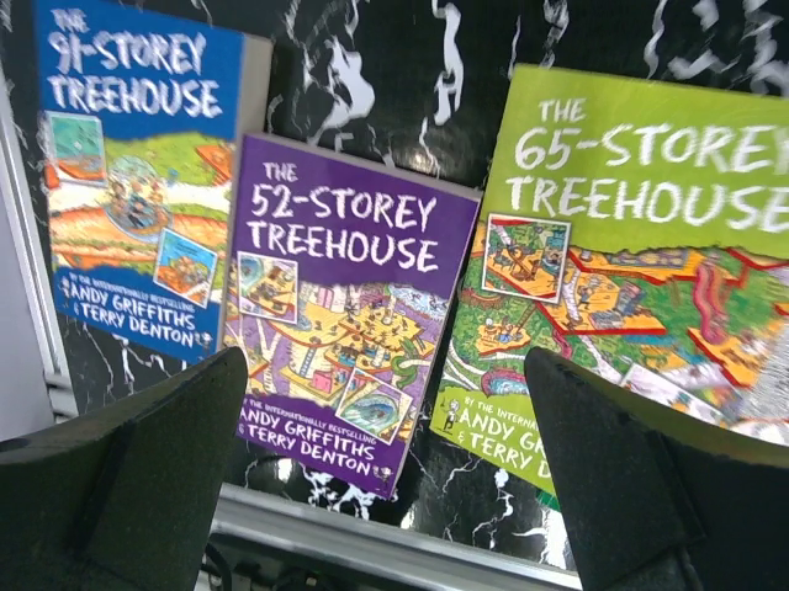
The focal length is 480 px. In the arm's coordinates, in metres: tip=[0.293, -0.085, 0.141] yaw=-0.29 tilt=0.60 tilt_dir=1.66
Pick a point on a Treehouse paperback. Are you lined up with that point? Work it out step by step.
Treehouse paperback: pixel (149, 95)
Going straight down, the gripper lands at: (443, 276)
Error right in the picture ≈ -0.164 m
Error up in the picture ≈ 0.089 m
Picture right, in the arm's axes = (cos(yaw), sin(yaw)) = (cos(-0.29), sin(-0.29)) = (0.958, -0.286)
Picture up, in the arm's axes = (-sin(yaw), cos(yaw)) = (0.286, 0.958)
Move = error right × picture right + error up × picture up = -0.164 × (0.958, -0.286) + 0.089 × (0.286, 0.958) = (-0.132, 0.132) m
New position = tip + move = (0.293, -0.085) + (-0.132, 0.132) = (0.161, 0.047) m
Length of the move = √((-0.132)² + 0.132²) = 0.187 m
Lined up (within 0.02 m)? 0.187 ≥ 0.02, so no
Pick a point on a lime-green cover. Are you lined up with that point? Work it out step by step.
Lime-green cover: pixel (631, 249)
Going straight down, the gripper lands at: (443, 276)
Error right in the picture ≈ 0.083 m
Error up in the picture ≈ 0.024 m
Picture right, in the arm's axes = (cos(yaw), sin(yaw)) = (cos(-0.29), sin(-0.29)) = (0.958, -0.286)
Picture up, in the arm's axes = (-sin(yaw), cos(yaw)) = (0.286, 0.958)
Move = error right × picture right + error up × picture up = 0.083 × (0.958, -0.286) + 0.024 × (0.286, 0.958) = (0.086, -0.001) m
New position = tip + move = (0.293, -0.085) + (0.086, -0.001) = (0.379, -0.086) m
Length of the move = √(0.086² + (-0.001)²) = 0.086 m
Lined up (within 0.02 m)? 0.086 ≥ 0.02, so no
